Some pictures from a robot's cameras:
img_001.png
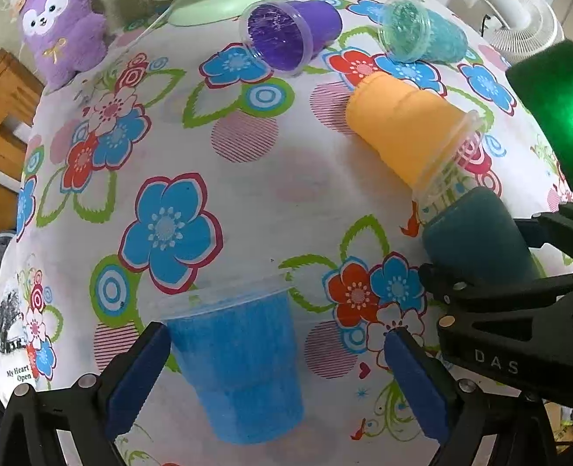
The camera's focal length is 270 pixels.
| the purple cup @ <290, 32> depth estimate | 20.4 centimetres |
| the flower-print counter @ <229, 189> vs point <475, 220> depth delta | 6.8 centimetres |
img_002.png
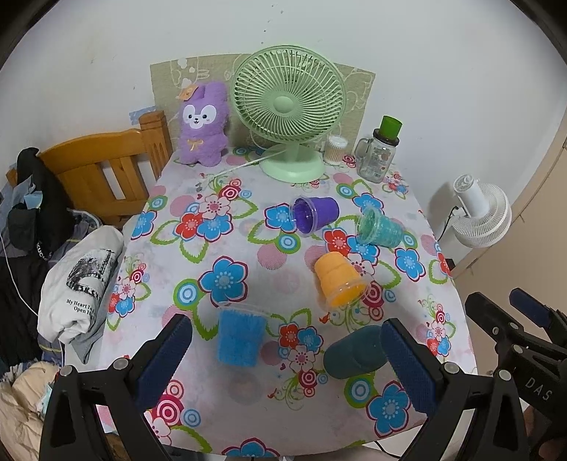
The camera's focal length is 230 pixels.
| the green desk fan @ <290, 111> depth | 37.3 centimetres |
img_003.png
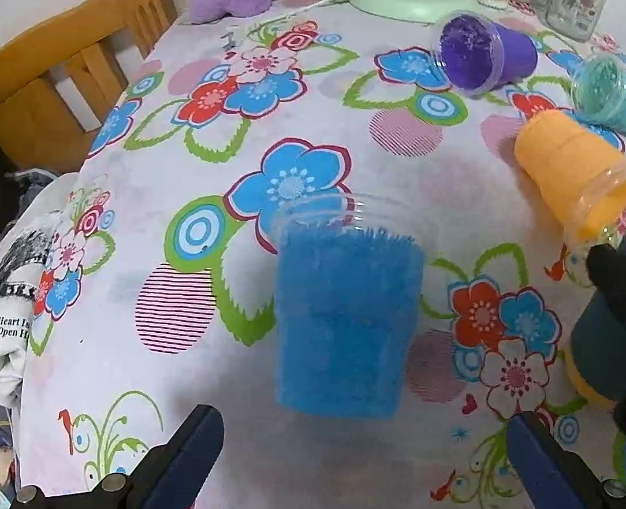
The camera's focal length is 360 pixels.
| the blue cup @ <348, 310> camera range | 12.8 centimetres |
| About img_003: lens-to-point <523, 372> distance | 15.8 centimetres |
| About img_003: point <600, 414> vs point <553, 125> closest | point <600, 414> |
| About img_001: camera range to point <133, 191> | 19.9 centimetres |
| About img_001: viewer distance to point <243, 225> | 18.3 centimetres |
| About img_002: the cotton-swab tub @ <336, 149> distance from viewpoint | 58.8 centimetres |
